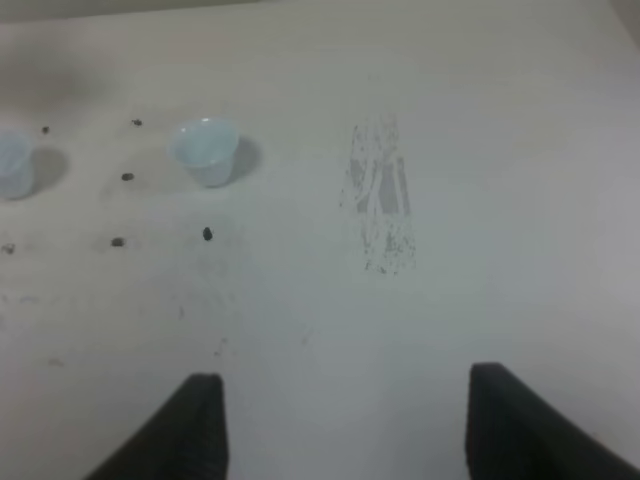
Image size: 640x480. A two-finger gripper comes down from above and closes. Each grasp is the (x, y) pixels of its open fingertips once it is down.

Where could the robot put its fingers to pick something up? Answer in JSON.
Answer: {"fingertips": [[164, 178], [256, 154]]}

